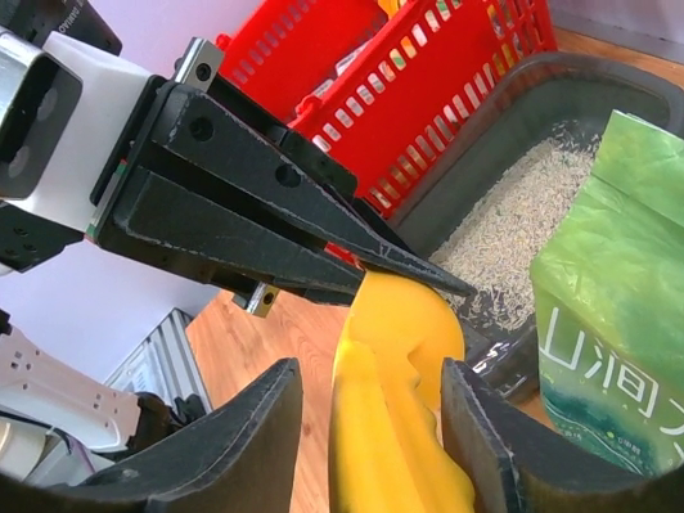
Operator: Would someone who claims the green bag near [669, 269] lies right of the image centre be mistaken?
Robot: No.
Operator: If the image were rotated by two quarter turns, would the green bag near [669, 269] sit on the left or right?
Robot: Left.
